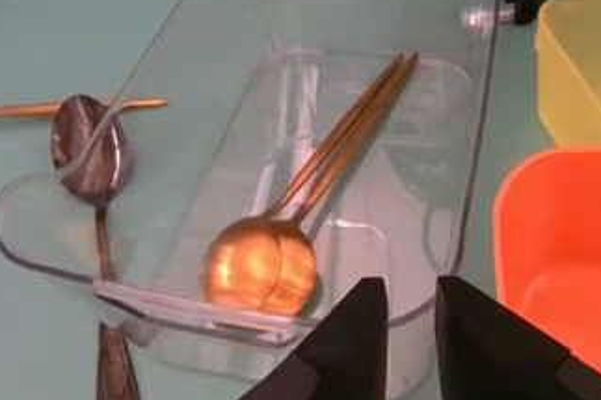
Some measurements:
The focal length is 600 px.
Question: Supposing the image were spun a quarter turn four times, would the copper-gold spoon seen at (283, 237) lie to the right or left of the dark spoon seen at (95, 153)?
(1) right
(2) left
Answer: 1

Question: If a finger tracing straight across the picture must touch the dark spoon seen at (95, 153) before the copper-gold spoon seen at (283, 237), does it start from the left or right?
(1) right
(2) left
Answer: 2

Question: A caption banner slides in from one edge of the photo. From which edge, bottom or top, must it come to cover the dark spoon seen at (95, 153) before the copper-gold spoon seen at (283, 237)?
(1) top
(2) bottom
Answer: 1

